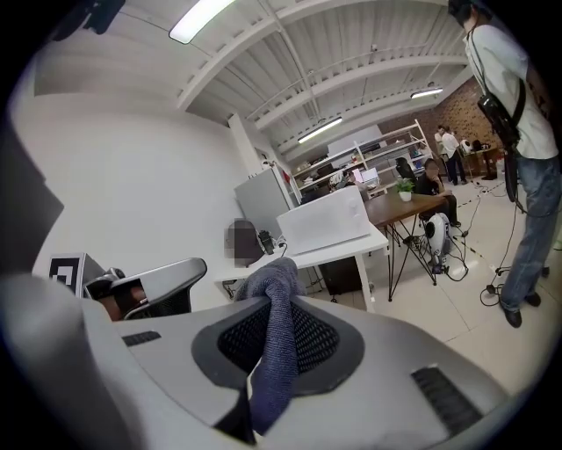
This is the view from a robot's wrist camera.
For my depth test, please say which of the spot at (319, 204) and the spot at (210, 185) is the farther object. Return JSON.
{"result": "spot at (210, 185)"}
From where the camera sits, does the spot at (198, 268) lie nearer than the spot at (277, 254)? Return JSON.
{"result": true}
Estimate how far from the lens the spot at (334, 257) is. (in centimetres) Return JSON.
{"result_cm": 57.4}
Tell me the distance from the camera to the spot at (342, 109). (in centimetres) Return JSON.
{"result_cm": 267.6}
